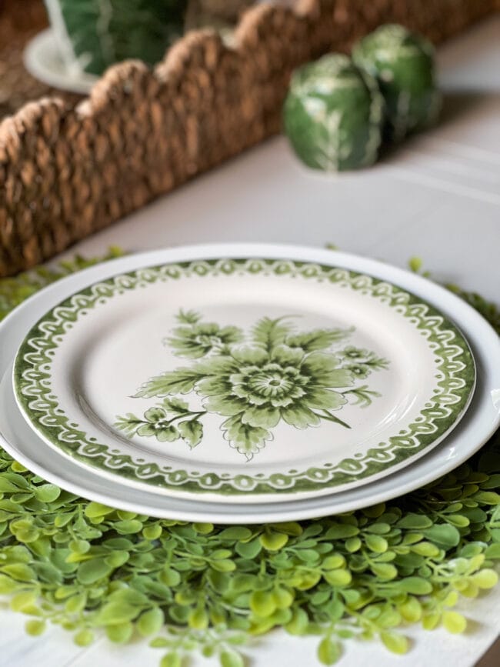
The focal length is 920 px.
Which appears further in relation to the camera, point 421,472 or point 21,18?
point 21,18

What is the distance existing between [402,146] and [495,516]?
0.54 m

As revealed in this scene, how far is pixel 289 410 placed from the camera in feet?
1.50

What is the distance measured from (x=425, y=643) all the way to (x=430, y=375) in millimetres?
146

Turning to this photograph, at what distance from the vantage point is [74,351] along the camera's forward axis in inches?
19.9

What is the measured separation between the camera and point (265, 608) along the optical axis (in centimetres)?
38

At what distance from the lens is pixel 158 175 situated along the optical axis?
79 centimetres

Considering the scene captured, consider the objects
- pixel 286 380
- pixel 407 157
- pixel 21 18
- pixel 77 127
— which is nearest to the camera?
pixel 286 380

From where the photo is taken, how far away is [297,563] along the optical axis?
1.33 feet

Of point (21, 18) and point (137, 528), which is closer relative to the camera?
point (137, 528)

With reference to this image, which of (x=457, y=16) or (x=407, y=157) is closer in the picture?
(x=407, y=157)

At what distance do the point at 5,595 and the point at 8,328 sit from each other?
17 cm

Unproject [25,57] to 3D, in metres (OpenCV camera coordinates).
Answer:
(-0.23, -0.28, 0.94)

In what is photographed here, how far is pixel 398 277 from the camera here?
57 centimetres

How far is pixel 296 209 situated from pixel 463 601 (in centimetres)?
45

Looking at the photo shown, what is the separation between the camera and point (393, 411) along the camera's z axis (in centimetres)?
46

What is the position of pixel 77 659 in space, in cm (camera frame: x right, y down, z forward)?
(-7, 13, 38)

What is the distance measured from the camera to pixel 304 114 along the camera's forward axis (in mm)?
806

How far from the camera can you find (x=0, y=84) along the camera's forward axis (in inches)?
35.8

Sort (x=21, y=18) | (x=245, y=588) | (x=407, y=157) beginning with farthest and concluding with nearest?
(x=21, y=18) → (x=407, y=157) → (x=245, y=588)

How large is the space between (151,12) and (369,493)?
59 centimetres

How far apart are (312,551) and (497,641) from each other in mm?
85

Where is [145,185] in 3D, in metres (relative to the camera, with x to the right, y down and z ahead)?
(-0.09, -0.13, 0.79)
